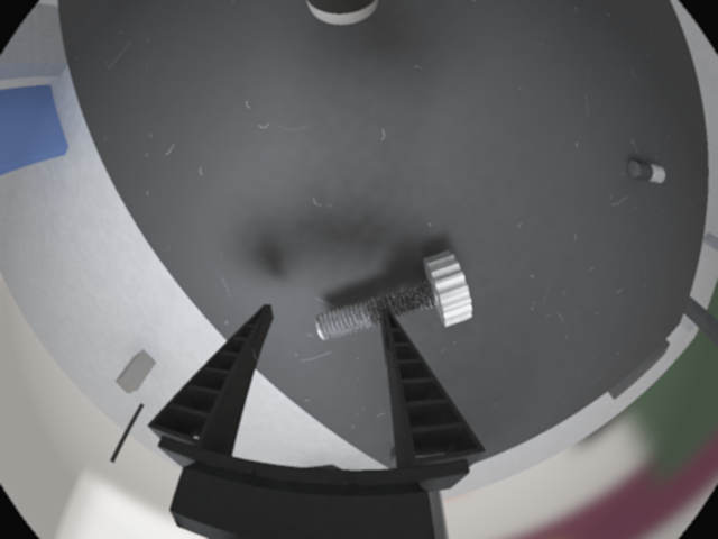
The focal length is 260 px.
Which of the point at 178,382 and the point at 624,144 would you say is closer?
the point at 624,144

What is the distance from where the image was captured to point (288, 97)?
13.2cm

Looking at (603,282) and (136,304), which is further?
(136,304)

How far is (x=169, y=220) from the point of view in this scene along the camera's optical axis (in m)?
0.167

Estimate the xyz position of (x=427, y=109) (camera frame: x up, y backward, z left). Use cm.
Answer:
(9.9, -13.7, -4.3)

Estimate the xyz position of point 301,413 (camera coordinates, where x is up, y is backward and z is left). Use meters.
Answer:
(-0.892, -1.412, 0.358)

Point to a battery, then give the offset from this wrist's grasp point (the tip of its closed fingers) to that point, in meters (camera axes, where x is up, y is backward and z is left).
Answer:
(634,172), offset (0.118, 0.030, -0.278)

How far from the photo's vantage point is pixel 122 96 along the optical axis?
0.114m

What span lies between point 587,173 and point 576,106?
0.057 meters

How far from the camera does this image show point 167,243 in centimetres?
17.5

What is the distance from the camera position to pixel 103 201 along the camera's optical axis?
0.786m

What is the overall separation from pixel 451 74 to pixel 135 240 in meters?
1.336

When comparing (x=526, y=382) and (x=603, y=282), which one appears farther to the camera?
(x=526, y=382)

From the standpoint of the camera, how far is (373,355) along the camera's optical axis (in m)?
0.227

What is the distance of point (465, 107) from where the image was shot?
134mm

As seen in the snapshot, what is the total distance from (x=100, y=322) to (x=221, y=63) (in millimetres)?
2057

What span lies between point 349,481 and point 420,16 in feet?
0.766

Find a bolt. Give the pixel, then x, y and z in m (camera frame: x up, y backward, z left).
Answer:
(406, 301), at (-0.021, -0.166, -0.031)

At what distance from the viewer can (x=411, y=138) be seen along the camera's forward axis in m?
0.146
